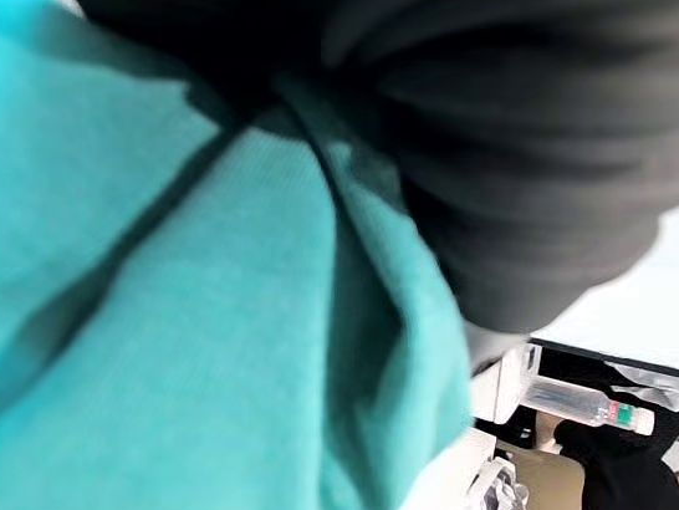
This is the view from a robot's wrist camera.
Operator: How far from the camera would you say the point at (219, 292) is (centimeters)? Leave out the unit.
Robot: 6.9
Operator: How far apart are the point at (35, 383) and the point at (567, 204) in real space, point to point (centimeters)? Leave out the unit.
Robot: 9.6
Operator: The point at (567, 204) — depth (centimeters)? Leave out the unit.
Robot: 6.7
Operator: How far away does the point at (52, 42) sit from the point where this was shot (centimeters)? Leave out the unit.
Robot: 6.7
